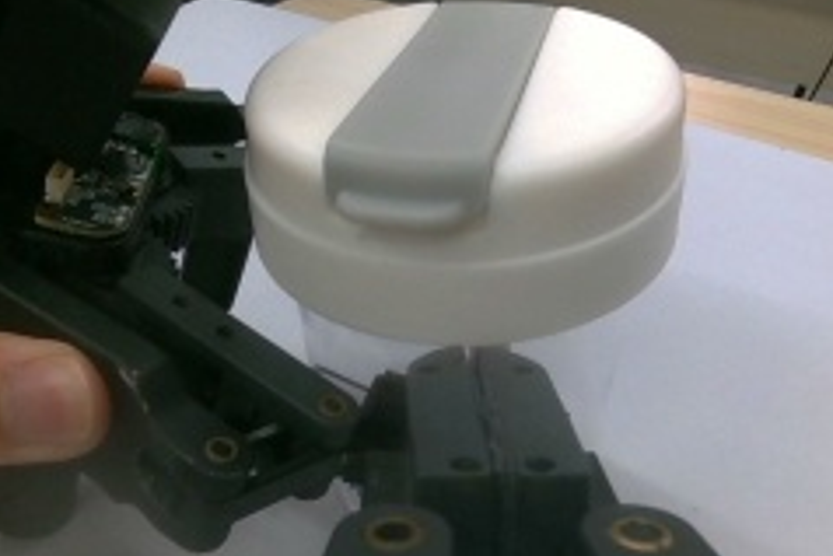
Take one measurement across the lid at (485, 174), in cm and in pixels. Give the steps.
Physical span: about 7.2 cm
Opposite edges: (250, 174), (680, 174)
Span in pixels = 680 - 250 = 430 px
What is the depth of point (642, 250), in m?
0.125
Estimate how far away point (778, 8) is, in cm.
125.8
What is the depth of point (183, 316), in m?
0.129
